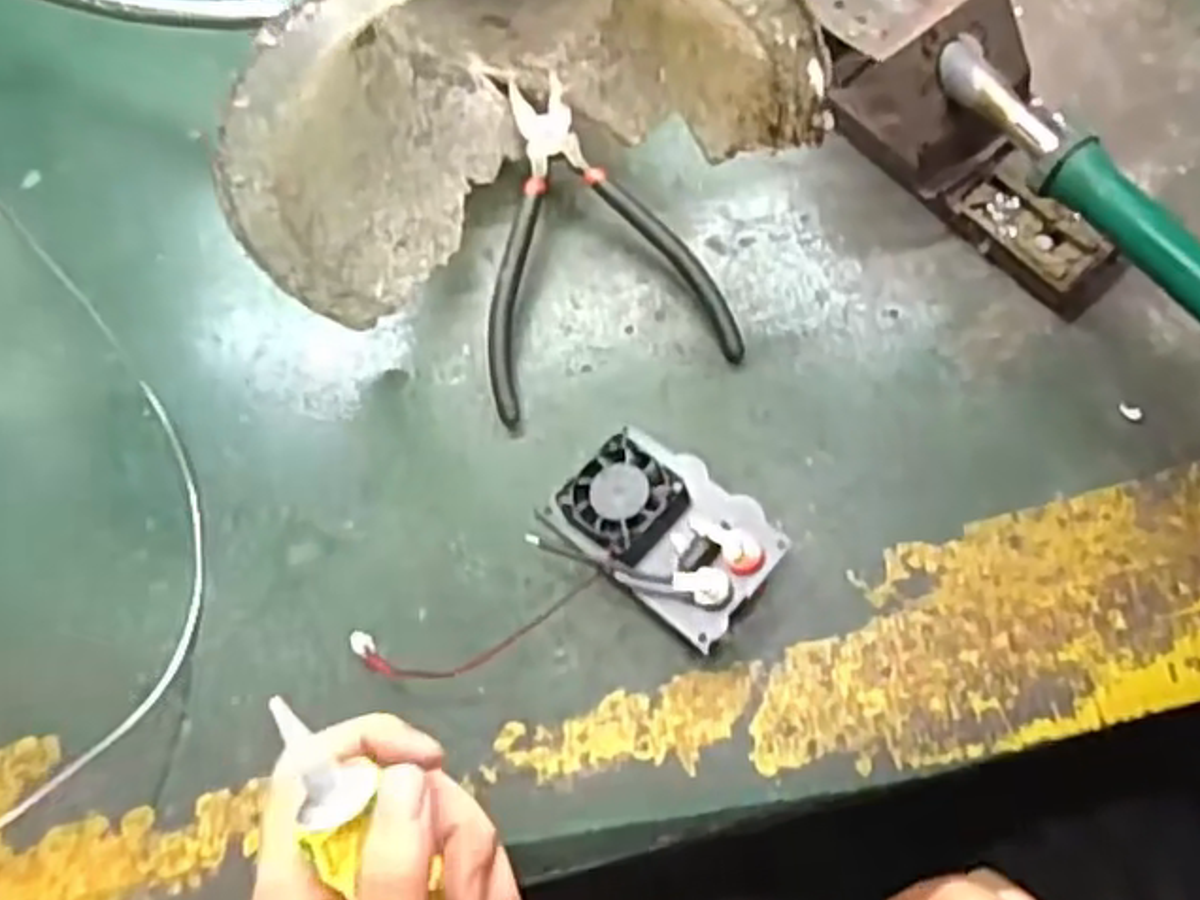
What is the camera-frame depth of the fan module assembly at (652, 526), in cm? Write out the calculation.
Edges: (583, 462), (753, 600)
Physical size across the view ≈ 8.8 cm
Size in pixels = √((753 − 583)² + (600 − 462)²) = 219 px
Focal length ≈ 1100 px
Distance from the camera = focal length × physical size / size in pixels = 1100 × 8.8 / 219 = 44.2 cm
